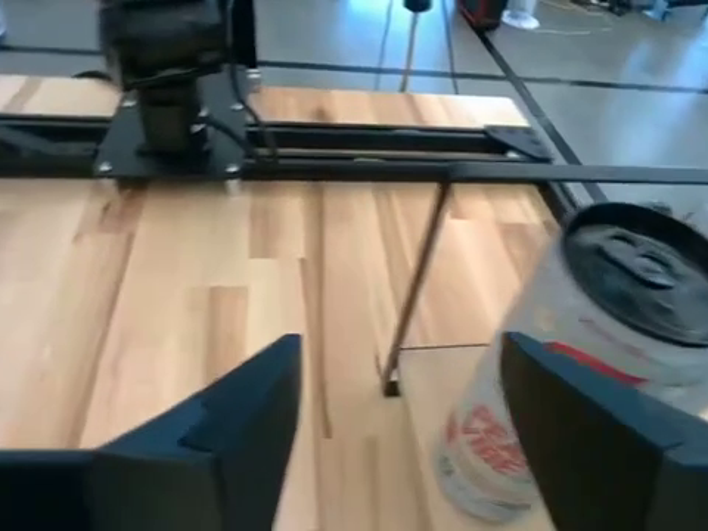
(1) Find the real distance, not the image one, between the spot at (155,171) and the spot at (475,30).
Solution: 3159 mm
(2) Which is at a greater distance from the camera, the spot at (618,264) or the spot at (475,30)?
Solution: The spot at (475,30)
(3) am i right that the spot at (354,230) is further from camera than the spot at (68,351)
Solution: Yes
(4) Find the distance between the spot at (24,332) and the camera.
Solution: 323 mm
